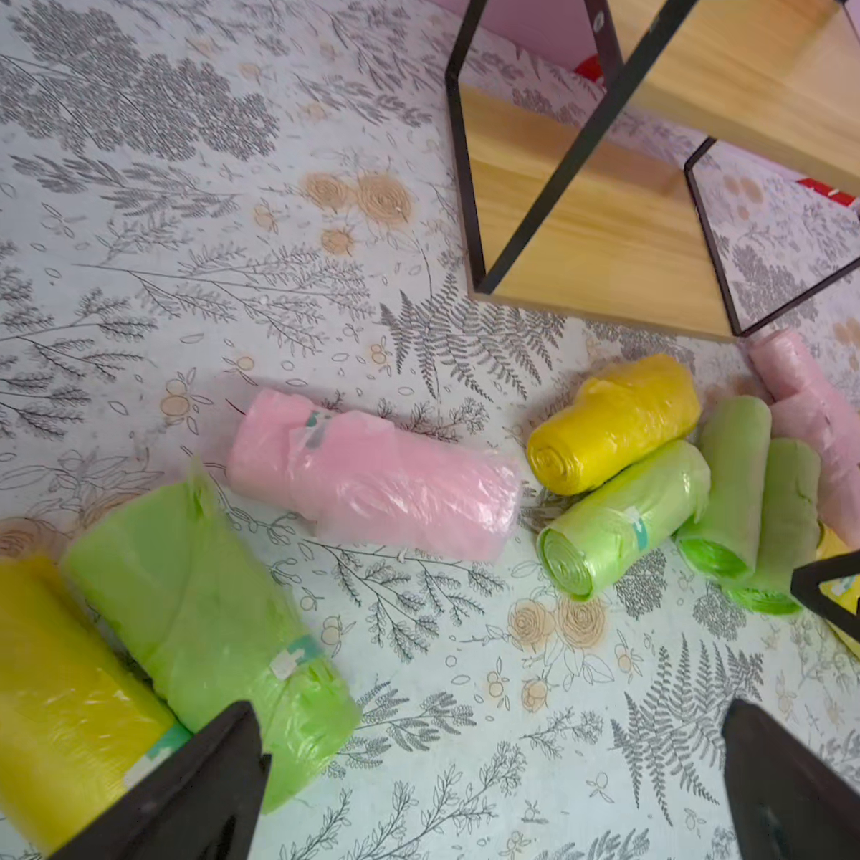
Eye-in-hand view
Before I go further, how long is the plain green roll at (630, 514)?
=> 13.9 centimeters
How far is the plain green roll at (630, 514) from where the picture was taken?
=> 30.4 centimeters
